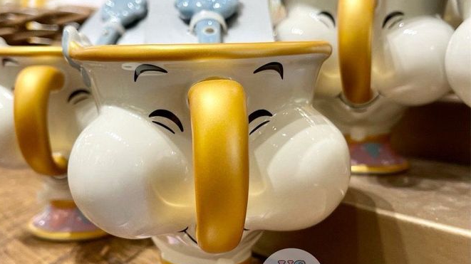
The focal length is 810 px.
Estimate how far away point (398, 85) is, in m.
0.381
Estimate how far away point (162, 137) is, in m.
0.303
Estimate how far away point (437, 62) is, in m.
0.372
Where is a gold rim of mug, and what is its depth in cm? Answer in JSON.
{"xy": [194, 50], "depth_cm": 28.8}
